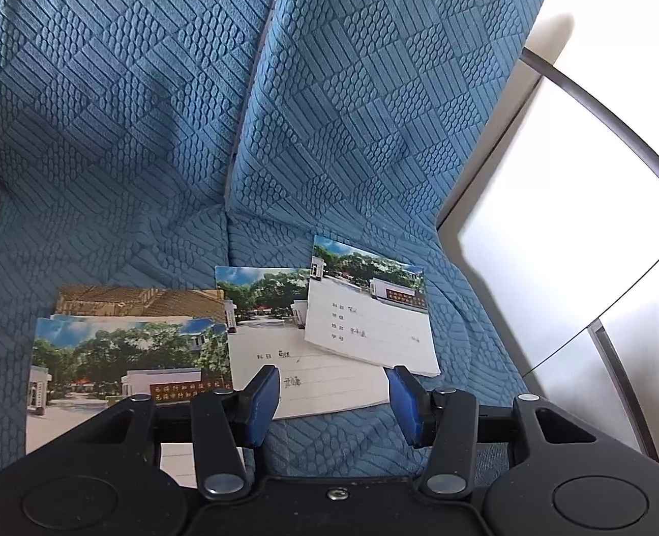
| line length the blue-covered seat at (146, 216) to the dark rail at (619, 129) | 68.0 centimetres |
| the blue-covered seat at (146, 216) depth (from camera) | 44.7 centimetres |
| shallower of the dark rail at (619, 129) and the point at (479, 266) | The dark rail at (619, 129) |
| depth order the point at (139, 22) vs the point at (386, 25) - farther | The point at (386, 25) |
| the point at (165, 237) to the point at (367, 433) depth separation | 8.6 centimetres |
